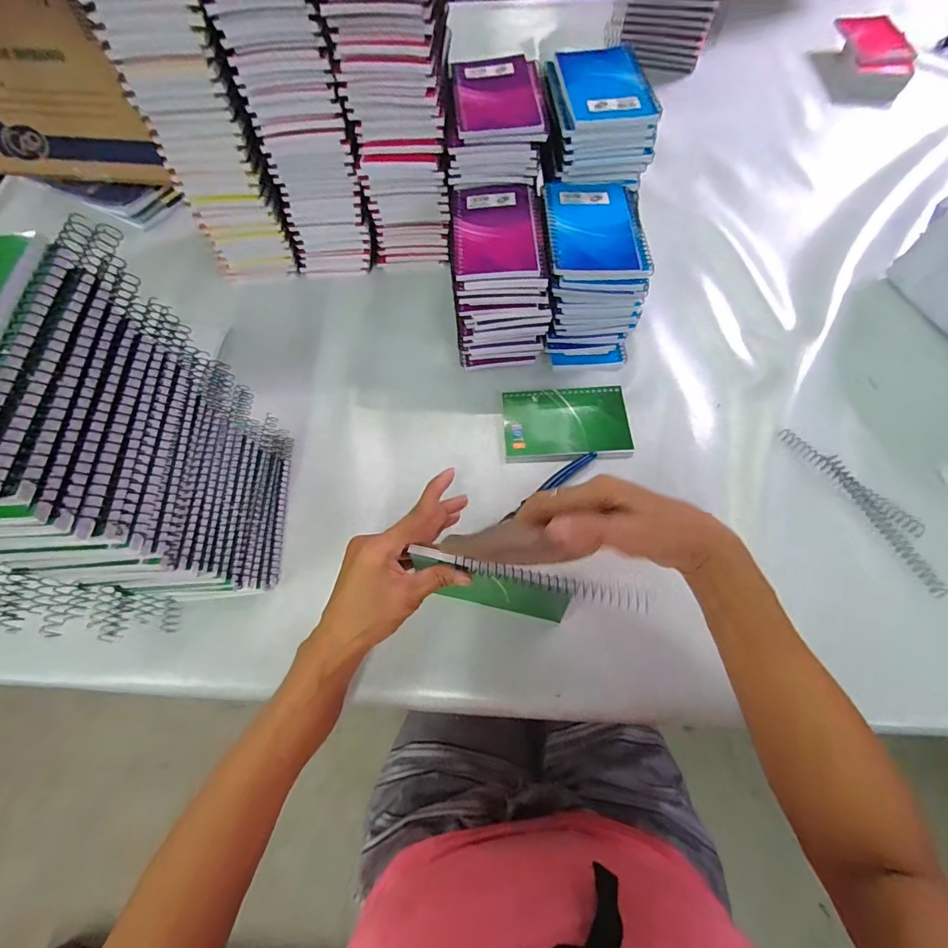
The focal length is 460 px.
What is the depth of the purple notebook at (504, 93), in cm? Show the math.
Endpoints: (453, 99), (543, 99)
Physical span: about 9.2 cm
Apparent span = 543 - 453 = 90 px
Distance from the camera = focal length * physical span / apparent span = 460 * 9.2 / 90 = 47.0 cm
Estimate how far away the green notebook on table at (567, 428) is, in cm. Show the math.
Endpoints: (503, 428), (628, 420)
Physical span: about 13.3 cm
Apparent span = sqrt((628 - 503)^2 + (428 - 420)^2) = 125 px
Distance from the camera = focal length * physical span / apparent span = 460 * 13.3 / 125 = 48.9 cm
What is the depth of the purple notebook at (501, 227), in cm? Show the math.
Endpoints: (494, 186), (494, 278)
Physical span: about 9.3 cm
Apparent span = 278 - 186 = 92 px
Distance from the camera = focal length * physical span / apparent span = 460 * 9.3 / 92 = 46.5 cm
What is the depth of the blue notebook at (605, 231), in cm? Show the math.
Endpoints: (547, 230), (643, 231)
Physical span: about 9.5 cm
Apparent span = sqrt((643 - 547)^2 + (231 - 230)^2) = 96 px
Distance from the camera = focal length * physical span / apparent span = 460 * 9.5 / 96 = 45.5 cm
